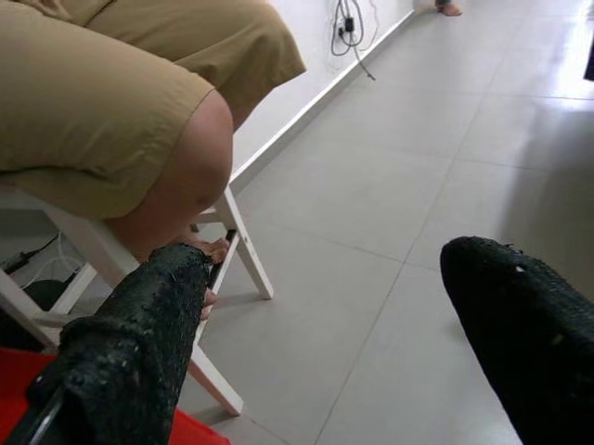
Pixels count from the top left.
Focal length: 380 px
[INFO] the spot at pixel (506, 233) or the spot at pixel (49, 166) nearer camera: spot at pixel (49, 166)
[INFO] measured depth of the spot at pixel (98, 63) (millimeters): 349
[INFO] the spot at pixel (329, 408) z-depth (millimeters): 857
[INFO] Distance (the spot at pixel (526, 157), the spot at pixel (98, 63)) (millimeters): 1415
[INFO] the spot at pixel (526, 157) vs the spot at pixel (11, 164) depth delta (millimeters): 999
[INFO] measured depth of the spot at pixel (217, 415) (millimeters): 884
